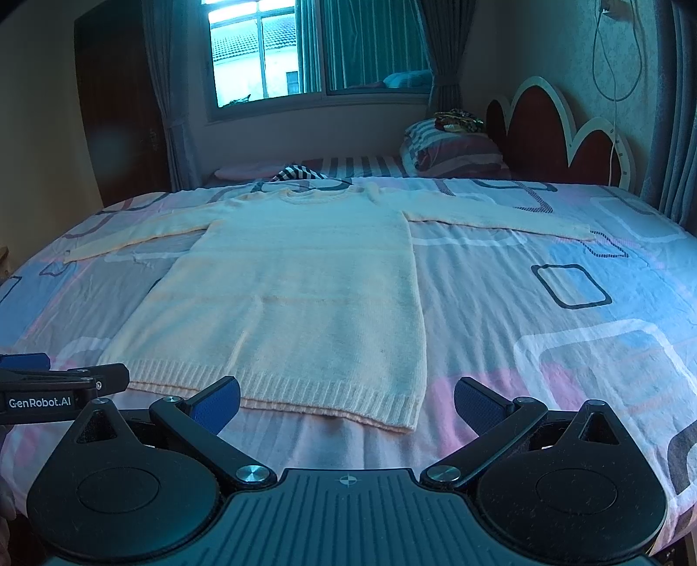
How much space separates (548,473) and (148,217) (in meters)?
0.857

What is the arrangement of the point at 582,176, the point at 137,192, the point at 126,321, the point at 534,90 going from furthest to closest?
the point at 137,192
the point at 534,90
the point at 582,176
the point at 126,321

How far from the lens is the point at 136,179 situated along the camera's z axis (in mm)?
2110

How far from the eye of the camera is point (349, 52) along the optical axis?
1.896 m

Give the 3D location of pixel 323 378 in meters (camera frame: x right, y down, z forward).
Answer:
(-0.022, 0.083, 0.276)

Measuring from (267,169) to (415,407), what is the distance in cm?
198.1

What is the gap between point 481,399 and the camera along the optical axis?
4.22 inches

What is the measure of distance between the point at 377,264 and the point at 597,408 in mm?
375

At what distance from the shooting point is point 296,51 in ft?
6.237

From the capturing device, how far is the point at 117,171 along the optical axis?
6.782ft

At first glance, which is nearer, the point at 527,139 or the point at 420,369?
the point at 420,369

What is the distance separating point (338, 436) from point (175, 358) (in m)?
0.190

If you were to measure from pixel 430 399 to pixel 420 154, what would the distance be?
5.161 ft

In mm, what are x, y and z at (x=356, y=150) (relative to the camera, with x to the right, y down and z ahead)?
(55, -918, 2128)

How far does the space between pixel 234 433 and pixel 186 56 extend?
2488 millimetres

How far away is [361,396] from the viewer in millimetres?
254

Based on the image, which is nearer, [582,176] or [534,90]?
[582,176]

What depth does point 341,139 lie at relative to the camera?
2.094 metres

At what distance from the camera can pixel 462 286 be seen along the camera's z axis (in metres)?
0.393

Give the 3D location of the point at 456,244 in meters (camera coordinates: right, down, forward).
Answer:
(0.166, -0.061, 0.485)

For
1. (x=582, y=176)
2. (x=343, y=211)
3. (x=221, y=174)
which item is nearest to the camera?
(x=343, y=211)

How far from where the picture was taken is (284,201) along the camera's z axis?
0.671 metres

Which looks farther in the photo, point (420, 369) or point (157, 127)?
point (157, 127)
